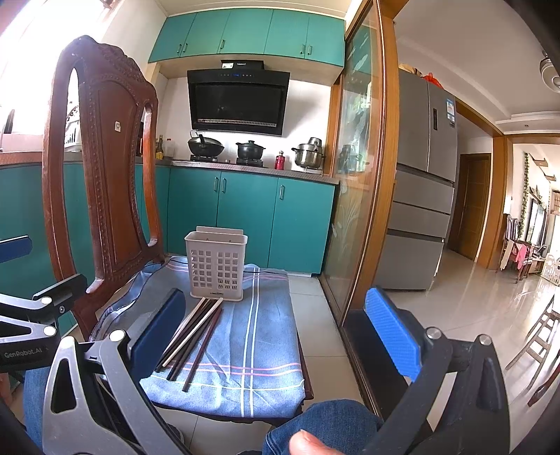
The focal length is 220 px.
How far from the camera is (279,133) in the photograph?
1.88m

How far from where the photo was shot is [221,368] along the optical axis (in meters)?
0.29

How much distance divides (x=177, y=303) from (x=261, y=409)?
0.25 m

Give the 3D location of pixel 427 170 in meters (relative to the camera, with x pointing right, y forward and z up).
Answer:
(1.167, 1.336, 0.442)

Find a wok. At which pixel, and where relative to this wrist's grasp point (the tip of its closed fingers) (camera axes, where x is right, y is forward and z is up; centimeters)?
(205, 145), offset (-57.0, 143.6, 69.0)

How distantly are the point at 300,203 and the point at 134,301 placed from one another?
131.0 centimetres

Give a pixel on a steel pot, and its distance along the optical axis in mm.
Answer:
[310,152], 1804 mm

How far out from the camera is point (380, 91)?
83.4 centimetres

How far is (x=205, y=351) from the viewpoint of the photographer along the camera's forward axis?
322mm

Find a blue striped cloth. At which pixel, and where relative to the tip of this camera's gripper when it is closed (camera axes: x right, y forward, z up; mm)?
(259, 336), offset (-36, 249, -173)

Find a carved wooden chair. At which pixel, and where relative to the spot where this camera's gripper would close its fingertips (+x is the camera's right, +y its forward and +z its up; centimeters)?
(102,168), offset (-35.3, 18.4, 15.6)

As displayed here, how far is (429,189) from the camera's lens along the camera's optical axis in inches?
53.72

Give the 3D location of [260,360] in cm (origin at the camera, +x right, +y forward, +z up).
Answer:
(-2.8, 31.5, -22.5)

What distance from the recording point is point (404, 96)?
121.2 cm

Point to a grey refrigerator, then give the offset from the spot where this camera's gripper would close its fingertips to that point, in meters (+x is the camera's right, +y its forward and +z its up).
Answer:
[424,182], offset (1.128, 1.225, 0.385)

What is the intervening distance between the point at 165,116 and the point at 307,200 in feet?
5.67

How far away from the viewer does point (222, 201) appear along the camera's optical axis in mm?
1544

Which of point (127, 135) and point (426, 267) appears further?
point (426, 267)

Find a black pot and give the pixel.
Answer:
[250, 149]

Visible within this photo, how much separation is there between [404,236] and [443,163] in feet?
2.35

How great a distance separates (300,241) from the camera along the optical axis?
162.4cm

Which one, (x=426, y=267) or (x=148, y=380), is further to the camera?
(x=426, y=267)
